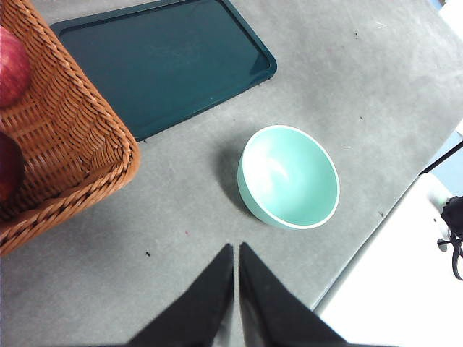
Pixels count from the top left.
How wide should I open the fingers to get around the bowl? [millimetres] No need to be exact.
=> 119
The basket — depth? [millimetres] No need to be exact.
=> 312
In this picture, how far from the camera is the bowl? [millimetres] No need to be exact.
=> 420
